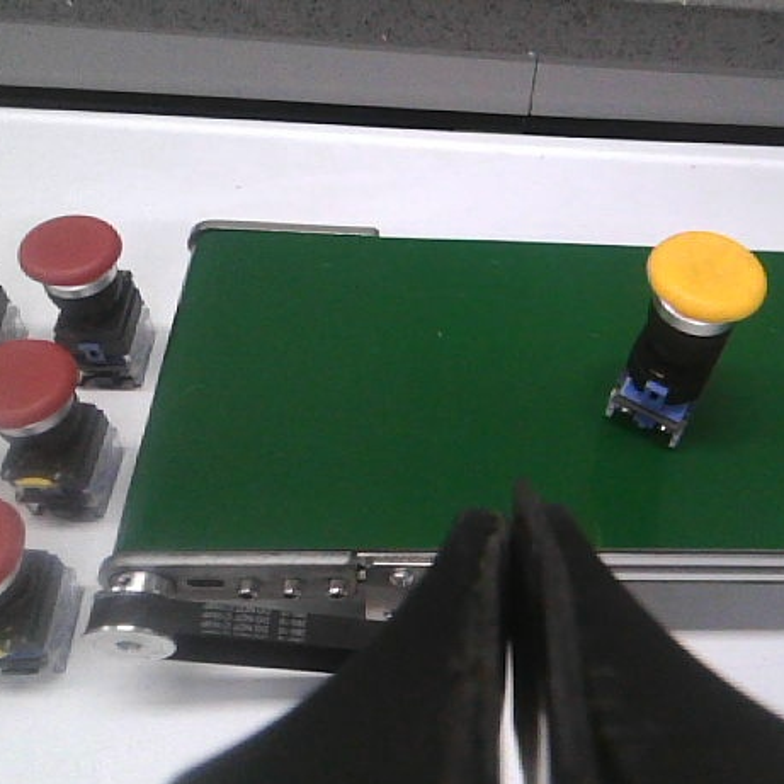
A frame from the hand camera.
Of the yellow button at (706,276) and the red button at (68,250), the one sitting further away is the red button.
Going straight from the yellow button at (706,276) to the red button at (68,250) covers 9.9 inches.
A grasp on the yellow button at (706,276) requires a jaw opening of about 1.4 inches.
